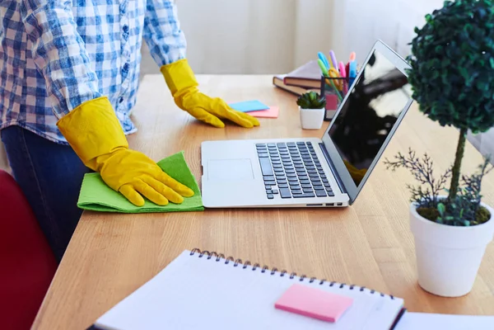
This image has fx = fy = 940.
**checking depth order, the green cleaning cloth located at (x=122, y=205) or the pen holder cup located at (x=333, y=94) nearer the camera?**
The green cleaning cloth.

**What's the camera's distance to the yellow rubber glove located at (x=116, y=155) (m)?**
1.56 metres.

**What's the range from the camera to the laptop located at (x=313, y=156) (m)?**
1.66 metres.

**depth from camera for the laptop keyboard located at (x=292, y=171)
Give it in m.**
1.58 metres.

**What's the spatial distance between the laptop keyboard located at (x=292, y=171) and the pen holder cup located at (x=333, y=94) (m)?**
0.36 metres.

**I'm trying to figure out if the spot at (x=469, y=27) or the spot at (x=370, y=97) is closer to the camera. Which?**
The spot at (x=469, y=27).

**From where this photo was taken, how far away is the spot at (x=320, y=102) (m)?**
1.83 metres.

